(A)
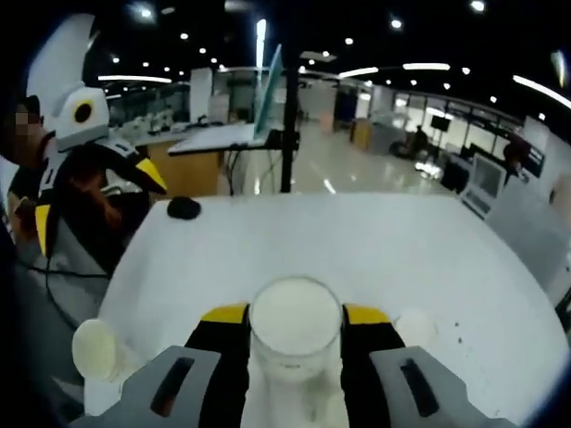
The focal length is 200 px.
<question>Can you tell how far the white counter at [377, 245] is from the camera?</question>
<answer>It's about 38.8 cm away.</answer>
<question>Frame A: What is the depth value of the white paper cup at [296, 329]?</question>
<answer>Depth: 9.0 cm.</answer>
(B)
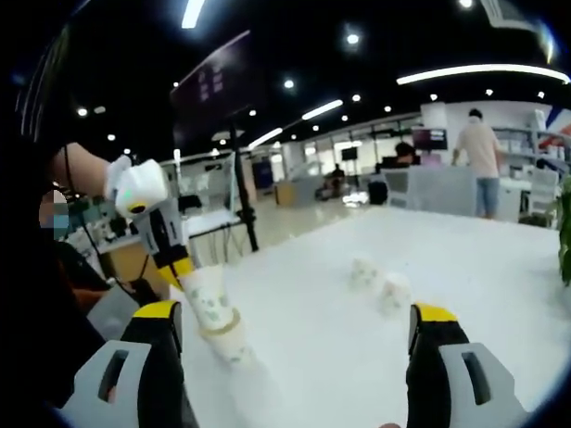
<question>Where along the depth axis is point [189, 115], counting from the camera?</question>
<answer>75.5 cm or so.</answer>
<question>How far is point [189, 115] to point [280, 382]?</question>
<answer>99.2 cm</answer>
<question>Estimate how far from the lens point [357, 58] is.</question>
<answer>Close to 237.9 cm.</answer>
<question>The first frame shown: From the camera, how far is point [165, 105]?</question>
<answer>Its depth is about 439.3 cm.</answer>
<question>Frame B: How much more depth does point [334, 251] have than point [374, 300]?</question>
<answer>I'd say 29.7 cm.</answer>
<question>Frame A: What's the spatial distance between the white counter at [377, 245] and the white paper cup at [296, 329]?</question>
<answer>I get 35.5 cm.</answer>
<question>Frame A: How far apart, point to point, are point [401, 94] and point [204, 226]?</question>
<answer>~619.9 cm</answer>
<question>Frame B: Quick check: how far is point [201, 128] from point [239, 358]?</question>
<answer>82.2 cm or so.</answer>
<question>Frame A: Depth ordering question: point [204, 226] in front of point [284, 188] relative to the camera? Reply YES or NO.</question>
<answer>YES</answer>
